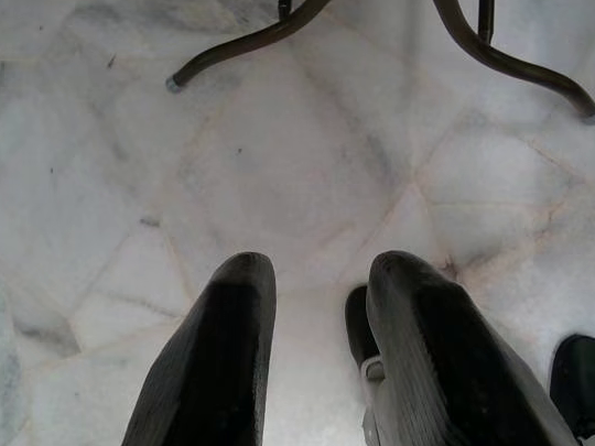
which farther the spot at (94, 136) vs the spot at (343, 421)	the spot at (94, 136)
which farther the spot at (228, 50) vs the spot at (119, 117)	the spot at (119, 117)
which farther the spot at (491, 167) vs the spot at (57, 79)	the spot at (57, 79)
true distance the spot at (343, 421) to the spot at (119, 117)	605 millimeters
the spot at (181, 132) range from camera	735 millimeters
